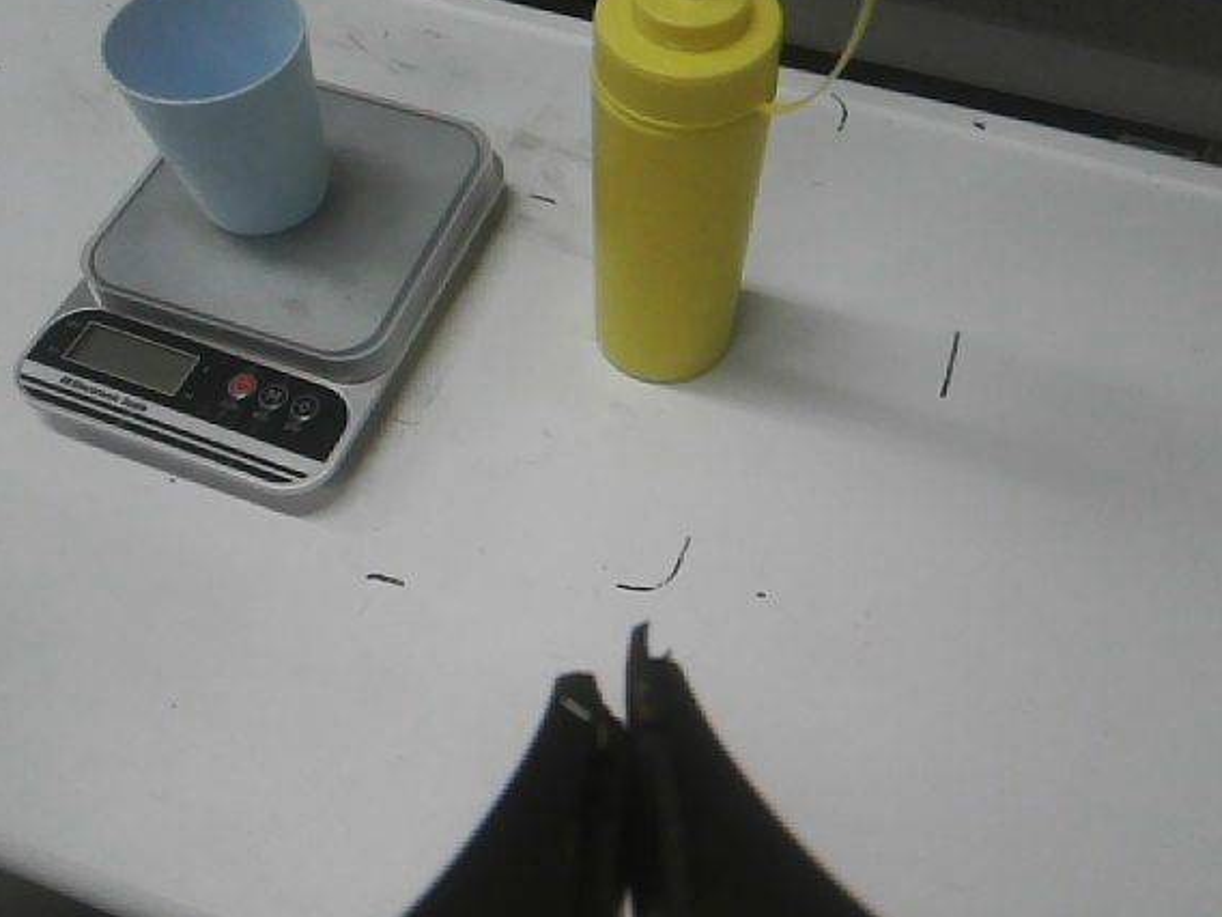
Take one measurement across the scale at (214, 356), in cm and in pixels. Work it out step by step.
Real size: about 14.7 cm
Edge pixels: (126, 198), (409, 358)
Size in pixels = sqrt((409 - 126)^2 + (358 - 198)^2) = 325 px
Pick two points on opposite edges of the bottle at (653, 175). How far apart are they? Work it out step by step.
Real size: about 5.8 cm
Edge pixels: (594, 175), (758, 175)
Size in pixels = 758 - 594 = 164 px
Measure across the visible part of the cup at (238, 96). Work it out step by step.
Real size: about 6.9 cm
Edge pixels: (157, 146), (309, 53)
Size in pixels = sqrt((309 - 157)^2 + (146 - 53)^2) = 178 px
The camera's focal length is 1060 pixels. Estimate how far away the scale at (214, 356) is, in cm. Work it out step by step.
Depth = focal length * real size / size in pixels = 1060 * 14.7 / 325 = 47.9 cm
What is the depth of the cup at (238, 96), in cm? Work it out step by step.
Depth = focal length * real size / size in pixels = 1060 * 6.9 / 178 = 41.1 cm
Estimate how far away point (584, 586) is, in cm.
41.7
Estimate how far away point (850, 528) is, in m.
0.431
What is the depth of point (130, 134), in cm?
54.3
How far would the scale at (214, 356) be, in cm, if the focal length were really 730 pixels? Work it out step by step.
Depth = focal length * real size / size in pixels = 730 * 14.7 / 325 = 33.0 cm
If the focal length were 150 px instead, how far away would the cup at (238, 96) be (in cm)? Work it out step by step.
Depth = focal length * real size / size in pixels = 150 * 6.9 / 178 = 5.8 cm
